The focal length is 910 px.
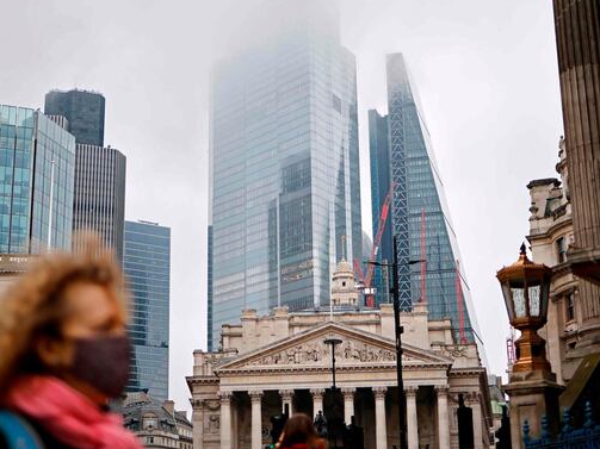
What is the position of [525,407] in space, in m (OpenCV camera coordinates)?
(3.55, 2.90, 14.61)

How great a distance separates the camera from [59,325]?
8.92ft

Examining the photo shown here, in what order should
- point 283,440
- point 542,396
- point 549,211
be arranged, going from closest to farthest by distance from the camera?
1. point 283,440
2. point 542,396
3. point 549,211

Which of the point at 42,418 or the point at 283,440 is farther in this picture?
the point at 283,440

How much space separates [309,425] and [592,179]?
1019cm

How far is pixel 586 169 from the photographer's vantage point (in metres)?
16.0

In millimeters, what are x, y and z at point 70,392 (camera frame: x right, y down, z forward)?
(-670, 492, 2637)

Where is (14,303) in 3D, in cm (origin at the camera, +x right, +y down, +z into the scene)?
(-86, 24, 271)

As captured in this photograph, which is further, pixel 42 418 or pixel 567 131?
pixel 567 131

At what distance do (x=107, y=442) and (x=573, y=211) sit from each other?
14789mm

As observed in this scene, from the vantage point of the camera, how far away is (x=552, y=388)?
47.8 feet

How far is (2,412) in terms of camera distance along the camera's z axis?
8.41 feet

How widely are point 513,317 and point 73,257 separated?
1321 cm

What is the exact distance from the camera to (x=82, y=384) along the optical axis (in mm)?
2699

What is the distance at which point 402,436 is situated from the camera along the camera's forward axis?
112 feet

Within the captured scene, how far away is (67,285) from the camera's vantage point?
2.76 m

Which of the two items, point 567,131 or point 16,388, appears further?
point 567,131

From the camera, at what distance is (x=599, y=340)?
15346 millimetres

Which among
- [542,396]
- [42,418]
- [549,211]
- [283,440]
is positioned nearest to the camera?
[42,418]

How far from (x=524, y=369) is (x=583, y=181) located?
3.59 m

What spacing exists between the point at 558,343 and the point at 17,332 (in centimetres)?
5450

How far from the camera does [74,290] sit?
2.77 metres

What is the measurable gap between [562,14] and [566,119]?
200 centimetres
